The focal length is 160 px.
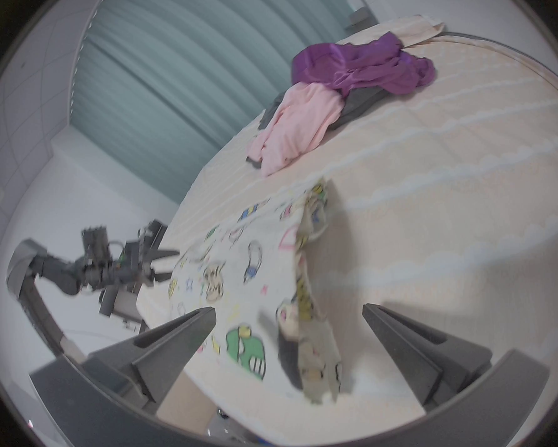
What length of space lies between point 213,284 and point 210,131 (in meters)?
1.840

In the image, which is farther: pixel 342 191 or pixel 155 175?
pixel 155 175

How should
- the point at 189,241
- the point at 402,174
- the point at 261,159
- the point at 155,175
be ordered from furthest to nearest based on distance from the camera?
the point at 155,175 > the point at 189,241 > the point at 261,159 > the point at 402,174

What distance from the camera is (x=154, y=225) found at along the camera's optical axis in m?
2.199

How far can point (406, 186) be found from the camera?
12.6 cm

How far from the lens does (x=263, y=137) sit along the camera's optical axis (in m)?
0.315

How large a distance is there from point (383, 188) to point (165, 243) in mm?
1085

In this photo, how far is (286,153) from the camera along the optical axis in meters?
0.280

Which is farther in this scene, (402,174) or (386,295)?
(402,174)

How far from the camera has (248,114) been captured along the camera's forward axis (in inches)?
53.86

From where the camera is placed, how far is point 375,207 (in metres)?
0.139

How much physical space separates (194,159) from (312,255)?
214.4 cm

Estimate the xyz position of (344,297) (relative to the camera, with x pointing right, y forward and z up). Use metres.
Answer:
(0.053, 0.117, -0.059)

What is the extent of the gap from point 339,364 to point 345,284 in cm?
6.3

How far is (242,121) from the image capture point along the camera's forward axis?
1.433 metres

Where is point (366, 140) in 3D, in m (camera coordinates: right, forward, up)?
(0.121, 0.194, 0.116)

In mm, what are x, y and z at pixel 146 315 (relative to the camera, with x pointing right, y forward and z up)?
(-553, 500, -373)

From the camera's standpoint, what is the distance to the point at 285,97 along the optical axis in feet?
0.819

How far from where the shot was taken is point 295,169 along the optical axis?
0.899ft

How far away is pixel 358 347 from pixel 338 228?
0.107 m

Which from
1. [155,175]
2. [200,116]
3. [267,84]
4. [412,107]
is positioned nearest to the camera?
[412,107]

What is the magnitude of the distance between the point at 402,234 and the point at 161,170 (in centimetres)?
270.2

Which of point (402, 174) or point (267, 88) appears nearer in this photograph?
point (402, 174)
